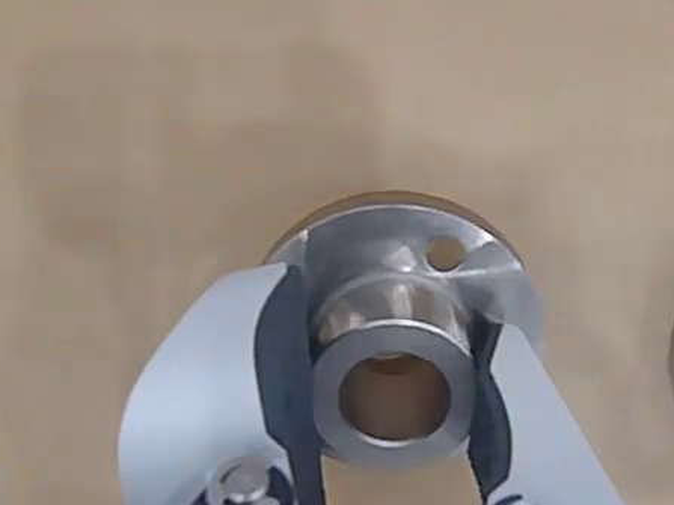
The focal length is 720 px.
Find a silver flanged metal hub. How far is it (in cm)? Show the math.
Position in the image: (406, 278)
Edge pixels: (380, 195), (453, 455)
Size in pixels = √((453 − 380)² + (455 − 195)²) = 270 px
Actual size ≈ 5.0 cm
Depth = focal length × actual size ÷ size in pixels = 720 × 5.0 ÷ 270 = 13.3 cm
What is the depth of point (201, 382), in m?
0.104
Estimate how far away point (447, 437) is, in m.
0.137
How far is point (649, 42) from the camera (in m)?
0.141
